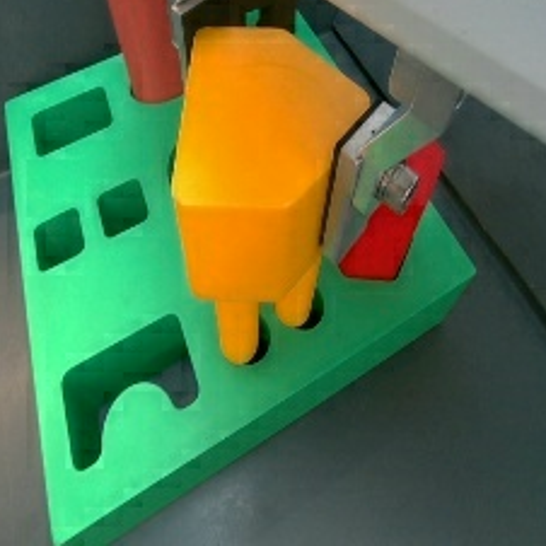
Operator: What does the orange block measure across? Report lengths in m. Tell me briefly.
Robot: The orange block: about 0.048 meters.
